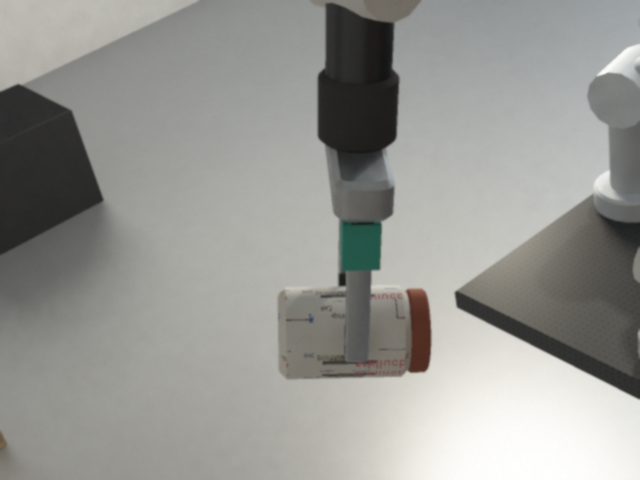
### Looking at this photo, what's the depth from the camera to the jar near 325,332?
0.74 m.

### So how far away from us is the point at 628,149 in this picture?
1.33 m.

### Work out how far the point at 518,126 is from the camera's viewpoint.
3.14 m.

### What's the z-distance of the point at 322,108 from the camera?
0.67 m.

